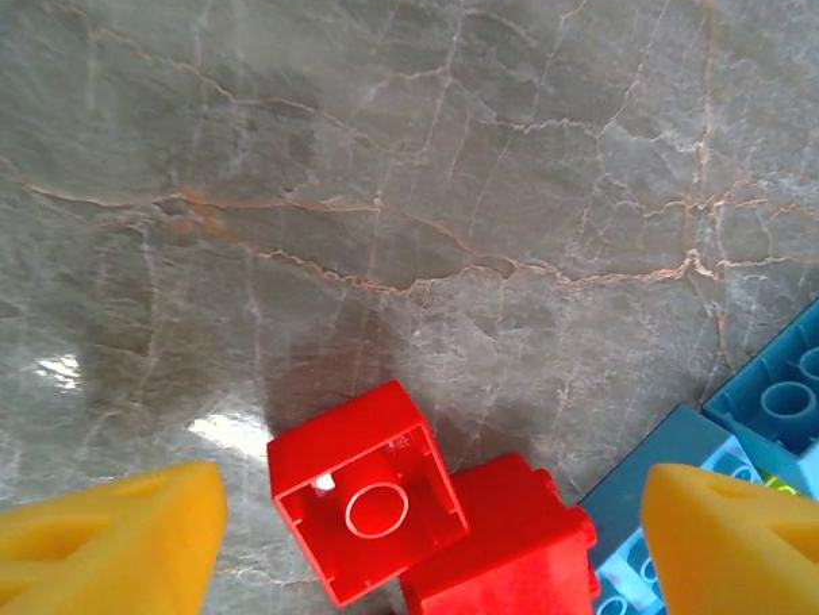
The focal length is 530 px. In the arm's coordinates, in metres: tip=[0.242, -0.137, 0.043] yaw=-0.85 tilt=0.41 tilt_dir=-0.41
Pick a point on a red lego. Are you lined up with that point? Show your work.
Red lego: pixel (361, 492)
Spot straight below the gripper: (410, 453)
Offset right in the picture: about -0.010 m
Offset up in the picture: about -0.007 m
Picture right, in the arm's axes = (cos(yaw), sin(yaw)) = (cos(-0.85), sin(-0.85)) = (0.660, -0.751)
Picture up, in the arm's axes = (-sin(yaw), cos(yaw)) = (0.751, 0.660)
Move = offset right * picture right + offset up * picture up = -0.010 * (0.660, -0.751) + (-0.007) * (0.751, 0.660) = (-0.012, 0.003) m
New position = tip + move = (0.242, -0.137) + (-0.012, 0.003) = (0.230, -0.134) m
Distance to move = sqrt((-0.012)^2 + 0.003^2) = 0.012 m
Lined up (within 0.02 m)? 0.012 < 0.02, so yes
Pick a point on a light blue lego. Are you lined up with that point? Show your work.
Light blue lego: pixel (793, 406)
Spot straight below the gripper: (410, 453)
Offset right in the picture: about 0.116 m
Offset up in the picture: about -0.017 m (as if seen from straight overhead; perspective puts the point's pixel above the landing spot)
Picture right, in the arm's axes = (cos(yaw), sin(yaw)) = (cos(-0.85), sin(-0.85)) = (0.660, -0.751)
Picture up, in the arm's axes = (-sin(yaw), cos(yaw)) = (0.751, 0.660)
Move = offset right * picture right + offset up * picture up = 0.116 * (0.660, -0.751) + (-0.017) * (0.751, 0.660) = (0.064, -0.098) m
New position = tip + move = (0.242, -0.137) + (0.064, -0.098) = (0.306, -0.235) m
Distance to move = sqrt(0.064^2 + (-0.098)^2) = 0.117 m
Lined up (within 0.02 m)? 0.117 >= 0.02, so no
